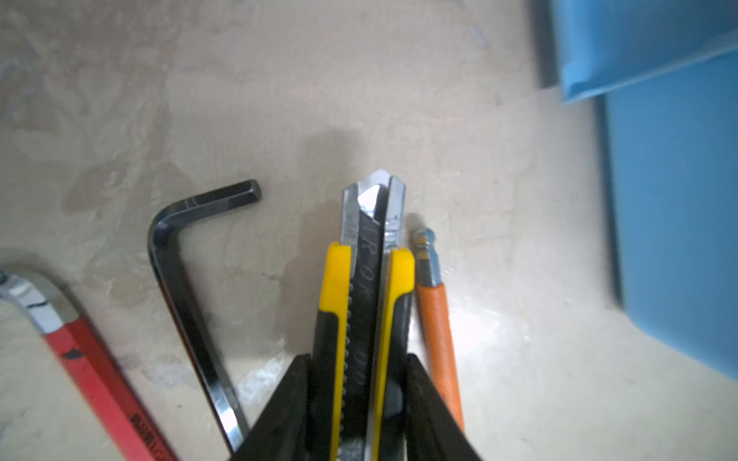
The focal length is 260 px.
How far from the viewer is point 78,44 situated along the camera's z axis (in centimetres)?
8.9

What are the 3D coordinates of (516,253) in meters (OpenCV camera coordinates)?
(0.070, 0.012, 0.112)

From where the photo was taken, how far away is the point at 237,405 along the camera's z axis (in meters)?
0.11

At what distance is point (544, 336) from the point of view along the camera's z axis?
0.391ft

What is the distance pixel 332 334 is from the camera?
0.248 feet

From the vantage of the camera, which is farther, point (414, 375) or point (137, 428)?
point (137, 428)

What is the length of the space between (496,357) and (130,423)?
0.513 ft

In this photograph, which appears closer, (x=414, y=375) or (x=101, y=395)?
(x=414, y=375)

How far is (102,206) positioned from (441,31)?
142 mm

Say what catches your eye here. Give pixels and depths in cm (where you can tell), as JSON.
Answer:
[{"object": "yellow utility knife", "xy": [365, 279]}, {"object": "red-sleeved hex key", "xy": [100, 375], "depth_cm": 9.9}, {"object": "worktop", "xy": [491, 327], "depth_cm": 11.7}]

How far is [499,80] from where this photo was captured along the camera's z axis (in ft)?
0.33

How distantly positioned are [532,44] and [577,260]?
8.7 cm

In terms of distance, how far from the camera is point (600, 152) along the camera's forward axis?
108mm

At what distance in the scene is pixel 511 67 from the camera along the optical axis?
10.0 cm

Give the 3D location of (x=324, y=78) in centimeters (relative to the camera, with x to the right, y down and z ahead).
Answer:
(-1.1, -5.0, 9.6)

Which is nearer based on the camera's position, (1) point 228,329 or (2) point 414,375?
(2) point 414,375

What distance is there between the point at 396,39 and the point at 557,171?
0.271 feet

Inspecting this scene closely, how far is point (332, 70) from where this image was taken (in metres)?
0.10
